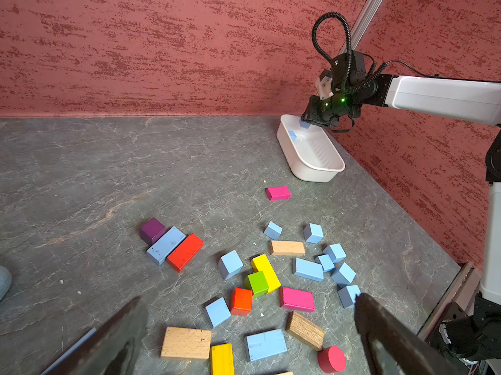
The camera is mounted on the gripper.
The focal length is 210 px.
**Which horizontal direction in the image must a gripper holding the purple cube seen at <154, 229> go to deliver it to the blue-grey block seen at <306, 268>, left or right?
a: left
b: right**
b

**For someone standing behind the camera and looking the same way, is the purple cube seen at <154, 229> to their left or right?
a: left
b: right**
a

